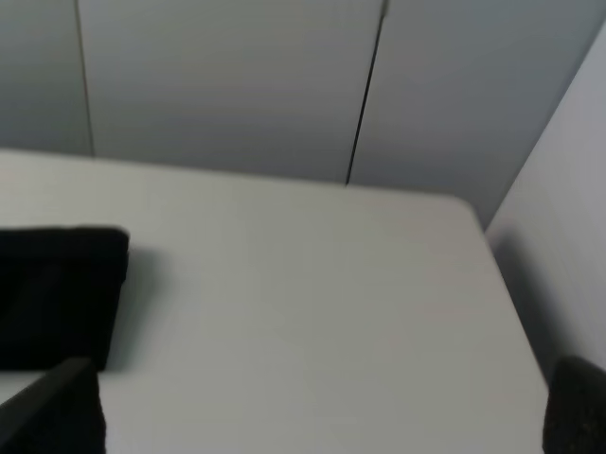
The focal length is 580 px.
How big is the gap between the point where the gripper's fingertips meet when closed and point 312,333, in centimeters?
47.8

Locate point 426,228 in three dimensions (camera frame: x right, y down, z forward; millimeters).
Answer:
(162, 1, 771)

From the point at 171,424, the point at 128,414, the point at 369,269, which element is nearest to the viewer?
the point at 128,414

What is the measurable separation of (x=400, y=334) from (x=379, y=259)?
0.118m

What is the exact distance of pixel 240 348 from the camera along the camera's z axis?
560mm

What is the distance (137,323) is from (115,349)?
36 millimetres

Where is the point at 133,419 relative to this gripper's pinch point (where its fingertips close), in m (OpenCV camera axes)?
(-0.035, 0.007, -0.009)

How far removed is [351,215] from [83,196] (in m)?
0.334

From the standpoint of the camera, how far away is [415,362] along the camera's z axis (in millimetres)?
586

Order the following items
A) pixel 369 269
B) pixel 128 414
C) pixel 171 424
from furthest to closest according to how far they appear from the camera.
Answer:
1. pixel 369 269
2. pixel 171 424
3. pixel 128 414

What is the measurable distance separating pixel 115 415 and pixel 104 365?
443mm

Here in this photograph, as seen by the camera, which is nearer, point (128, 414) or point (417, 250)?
point (128, 414)

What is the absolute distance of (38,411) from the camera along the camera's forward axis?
0.299ft

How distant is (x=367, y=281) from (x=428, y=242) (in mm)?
125

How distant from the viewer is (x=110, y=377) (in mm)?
105

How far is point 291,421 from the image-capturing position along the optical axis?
0.507 meters

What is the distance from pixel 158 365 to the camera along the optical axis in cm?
52.9

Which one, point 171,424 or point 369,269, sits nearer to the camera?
point 171,424

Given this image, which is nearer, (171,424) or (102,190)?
(171,424)

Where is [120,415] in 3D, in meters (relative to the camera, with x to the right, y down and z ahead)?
(-0.033, 0.034, 0.105)

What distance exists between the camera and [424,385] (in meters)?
0.566

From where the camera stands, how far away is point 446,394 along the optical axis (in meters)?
0.561

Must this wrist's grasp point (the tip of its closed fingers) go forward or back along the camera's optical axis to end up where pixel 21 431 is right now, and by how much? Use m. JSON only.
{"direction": "back", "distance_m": 0.034}

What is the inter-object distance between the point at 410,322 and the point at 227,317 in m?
0.199

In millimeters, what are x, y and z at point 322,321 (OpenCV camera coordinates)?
(18, 98, 608)

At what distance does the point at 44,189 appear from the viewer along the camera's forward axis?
0.692m

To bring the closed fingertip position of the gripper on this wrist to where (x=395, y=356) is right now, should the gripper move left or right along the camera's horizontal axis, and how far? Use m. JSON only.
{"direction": "right", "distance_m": 0.089}
